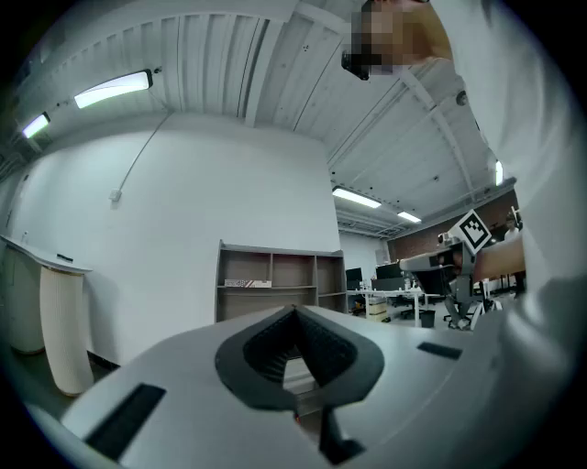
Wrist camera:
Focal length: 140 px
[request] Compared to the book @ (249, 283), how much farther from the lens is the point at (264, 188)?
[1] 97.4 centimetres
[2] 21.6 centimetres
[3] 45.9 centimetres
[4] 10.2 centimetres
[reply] [3]
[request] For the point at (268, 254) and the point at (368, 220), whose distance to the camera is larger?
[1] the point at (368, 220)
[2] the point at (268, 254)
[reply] [1]
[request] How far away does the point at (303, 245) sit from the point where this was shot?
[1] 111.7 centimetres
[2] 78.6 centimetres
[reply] [1]
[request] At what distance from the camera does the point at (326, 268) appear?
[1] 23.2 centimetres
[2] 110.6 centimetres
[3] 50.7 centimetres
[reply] [2]
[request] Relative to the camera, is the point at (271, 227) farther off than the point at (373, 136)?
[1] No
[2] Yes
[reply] [1]
